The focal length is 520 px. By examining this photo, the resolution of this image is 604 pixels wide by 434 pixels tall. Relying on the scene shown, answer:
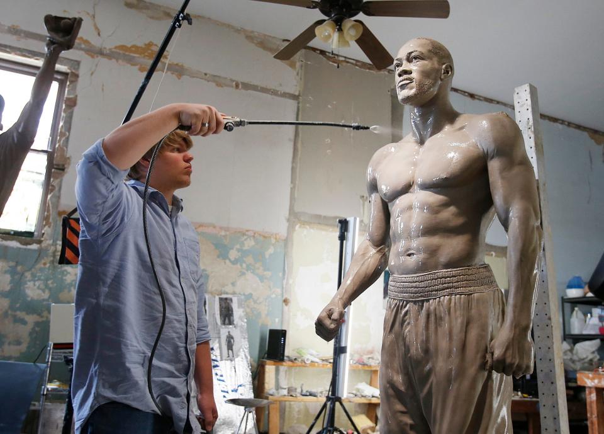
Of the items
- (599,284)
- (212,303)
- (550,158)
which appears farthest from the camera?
(550,158)

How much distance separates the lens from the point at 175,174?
181 centimetres

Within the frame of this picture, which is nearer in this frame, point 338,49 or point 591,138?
point 338,49

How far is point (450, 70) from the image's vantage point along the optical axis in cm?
173

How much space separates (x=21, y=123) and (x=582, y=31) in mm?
5181

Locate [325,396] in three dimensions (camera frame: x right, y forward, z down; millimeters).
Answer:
(201, 4469, 1531)

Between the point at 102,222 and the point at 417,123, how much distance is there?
3.41 ft

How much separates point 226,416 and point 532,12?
178 inches

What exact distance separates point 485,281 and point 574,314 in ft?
18.1

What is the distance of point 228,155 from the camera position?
16.4ft

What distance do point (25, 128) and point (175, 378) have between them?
1480 millimetres

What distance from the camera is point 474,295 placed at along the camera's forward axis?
4.84ft

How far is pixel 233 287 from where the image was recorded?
4762mm

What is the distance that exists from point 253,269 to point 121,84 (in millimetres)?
2044

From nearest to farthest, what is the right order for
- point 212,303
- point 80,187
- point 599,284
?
point 80,187
point 212,303
point 599,284

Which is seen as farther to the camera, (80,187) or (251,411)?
(251,411)

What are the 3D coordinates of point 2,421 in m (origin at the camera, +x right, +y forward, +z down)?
(-1.84, 3.22, 1.26)

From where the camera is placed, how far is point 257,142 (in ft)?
16.9

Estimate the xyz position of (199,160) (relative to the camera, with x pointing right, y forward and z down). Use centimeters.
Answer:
(-95, 484, -52)

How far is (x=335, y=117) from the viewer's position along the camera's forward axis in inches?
219

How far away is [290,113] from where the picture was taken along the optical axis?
5359mm

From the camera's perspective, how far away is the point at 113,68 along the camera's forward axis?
4633 mm
